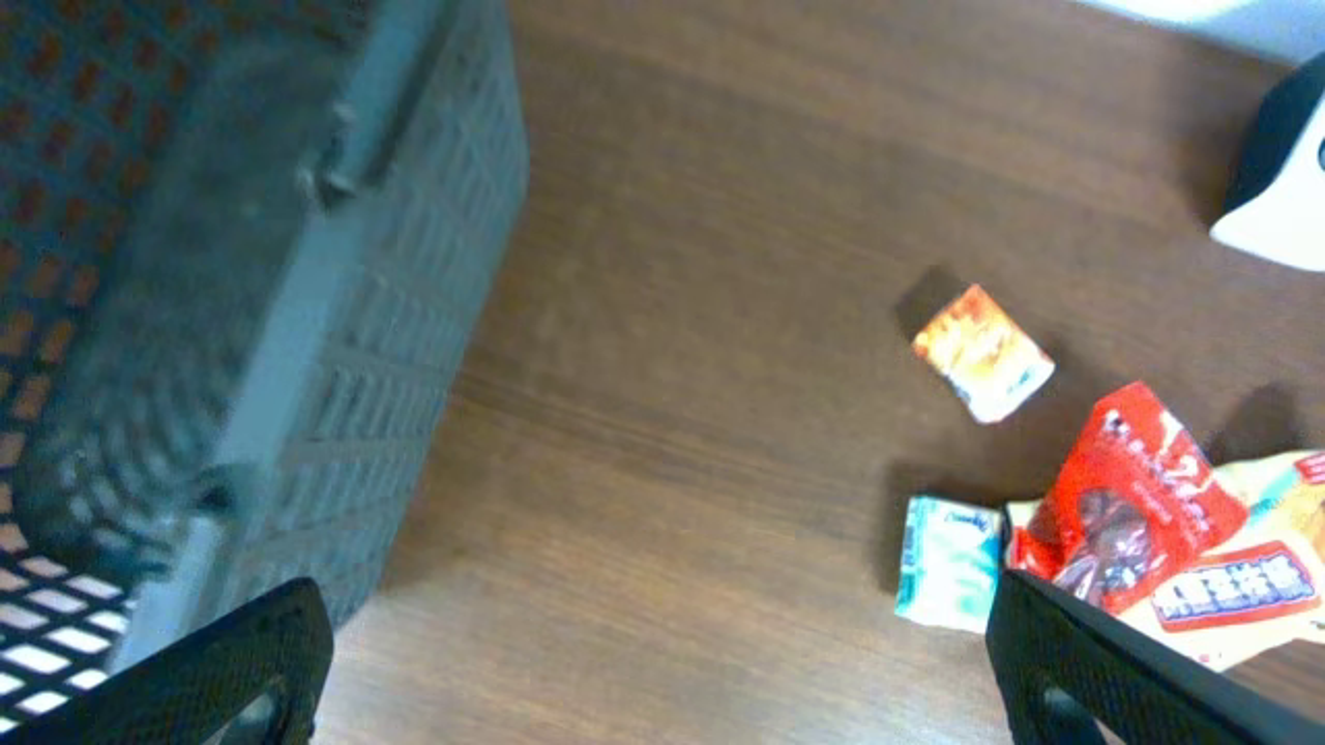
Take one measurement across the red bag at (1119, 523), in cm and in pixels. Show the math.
Actual size ≈ 8.7 cm
Endpoints: (1068, 456), (1162, 579)
Size in pixels = √((1162 − 1068)² + (579 − 456)²) = 155 px
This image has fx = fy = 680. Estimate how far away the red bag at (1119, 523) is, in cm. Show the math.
Depth = focal length × actual size / size in pixels = 680 × 8.7 / 155 = 38.2 cm
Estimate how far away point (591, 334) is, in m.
0.456
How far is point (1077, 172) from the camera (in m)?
0.470
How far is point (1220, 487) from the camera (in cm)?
41.1
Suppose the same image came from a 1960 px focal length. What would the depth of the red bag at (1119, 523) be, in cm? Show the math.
Depth = focal length × actual size / size in pixels = 1960 × 8.7 / 155 = 110.0 cm
